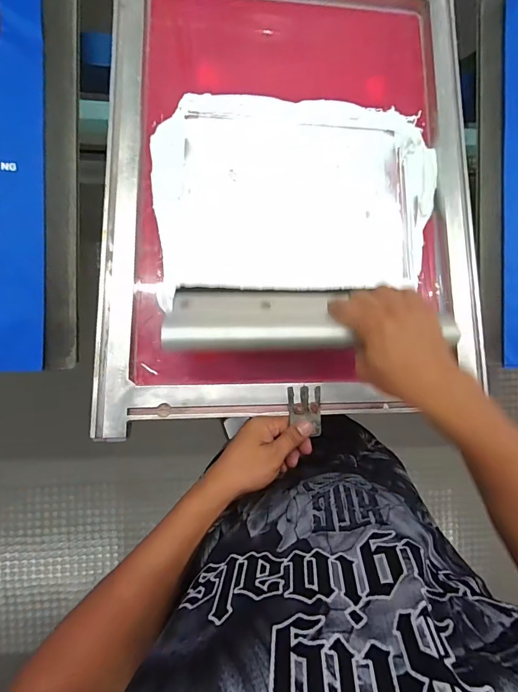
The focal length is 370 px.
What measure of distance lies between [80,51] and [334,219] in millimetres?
435

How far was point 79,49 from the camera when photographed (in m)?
0.528

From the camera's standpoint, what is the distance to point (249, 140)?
50.3 cm

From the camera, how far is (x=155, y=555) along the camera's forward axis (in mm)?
380

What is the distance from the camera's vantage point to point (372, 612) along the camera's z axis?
243 mm

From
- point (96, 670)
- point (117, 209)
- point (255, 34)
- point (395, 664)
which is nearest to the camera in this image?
point (395, 664)

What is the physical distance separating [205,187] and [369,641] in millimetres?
490

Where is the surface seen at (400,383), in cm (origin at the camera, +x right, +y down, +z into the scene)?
(12.9, 3.3, 33.3)

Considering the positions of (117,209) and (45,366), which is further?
(45,366)

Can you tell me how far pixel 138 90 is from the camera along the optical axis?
0.473m

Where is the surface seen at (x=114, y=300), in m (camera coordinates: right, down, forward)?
(-0.167, -0.056, 0.446)

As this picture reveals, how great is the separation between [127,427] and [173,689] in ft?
0.859

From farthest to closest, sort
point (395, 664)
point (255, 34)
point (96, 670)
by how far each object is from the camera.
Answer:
point (255, 34)
point (96, 670)
point (395, 664)

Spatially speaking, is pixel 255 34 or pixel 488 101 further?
pixel 488 101

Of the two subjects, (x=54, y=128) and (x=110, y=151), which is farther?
(x=54, y=128)

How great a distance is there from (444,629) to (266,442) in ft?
0.743

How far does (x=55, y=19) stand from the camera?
1.684 feet

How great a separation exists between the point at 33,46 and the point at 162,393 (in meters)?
0.506

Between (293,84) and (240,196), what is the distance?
18.4cm

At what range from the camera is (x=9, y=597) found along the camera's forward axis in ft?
4.442

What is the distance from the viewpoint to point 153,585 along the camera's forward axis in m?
0.371

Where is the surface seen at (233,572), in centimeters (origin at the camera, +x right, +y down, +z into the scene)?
(-1.8, 17.1, 29.4)

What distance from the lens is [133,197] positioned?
0.459 m
